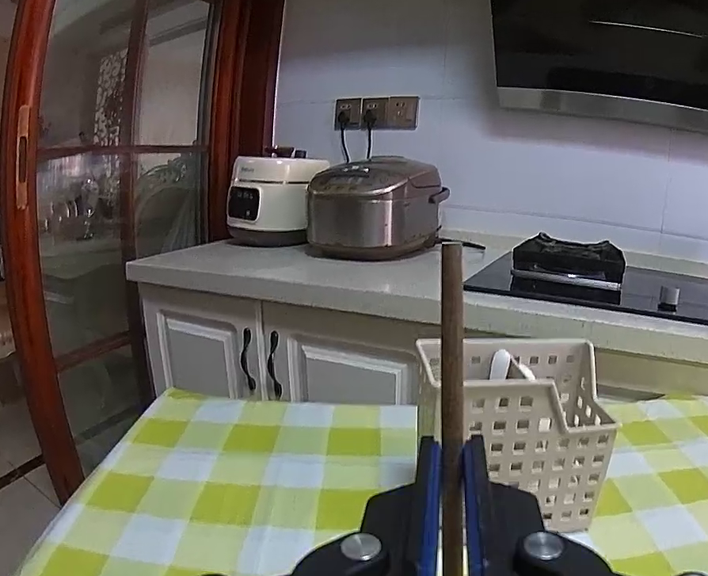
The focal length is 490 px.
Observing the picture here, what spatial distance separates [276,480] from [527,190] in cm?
100.8

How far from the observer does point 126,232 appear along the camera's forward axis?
123.8 centimetres

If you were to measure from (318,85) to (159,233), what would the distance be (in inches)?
25.08

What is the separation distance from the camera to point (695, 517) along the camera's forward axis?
325 mm

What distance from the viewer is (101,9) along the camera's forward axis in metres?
0.982

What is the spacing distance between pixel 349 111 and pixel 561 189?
0.644m

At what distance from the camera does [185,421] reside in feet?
1.776

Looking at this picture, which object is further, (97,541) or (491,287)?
(491,287)

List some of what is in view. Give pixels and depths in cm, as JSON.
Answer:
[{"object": "cream perforated basket", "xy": [534, 436], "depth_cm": 30.9}, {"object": "green-and-white checked tablecloth", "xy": [203, 507], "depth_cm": 39.0}, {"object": "brown chopstick", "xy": [451, 365], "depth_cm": 11.9}]

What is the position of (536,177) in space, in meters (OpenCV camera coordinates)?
(0.454, -0.289, 1.166)

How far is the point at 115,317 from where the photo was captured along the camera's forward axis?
48.50 inches

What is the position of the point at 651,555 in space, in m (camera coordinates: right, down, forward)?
(0.229, 0.213, 0.293)

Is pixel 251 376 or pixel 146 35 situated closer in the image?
pixel 251 376

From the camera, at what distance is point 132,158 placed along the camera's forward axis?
1.211m

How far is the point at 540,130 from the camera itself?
44.73 inches

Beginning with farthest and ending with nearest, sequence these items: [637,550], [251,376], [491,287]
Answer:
[251,376]
[491,287]
[637,550]

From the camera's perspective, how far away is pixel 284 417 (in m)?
0.553

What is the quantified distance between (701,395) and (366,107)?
3.723 ft
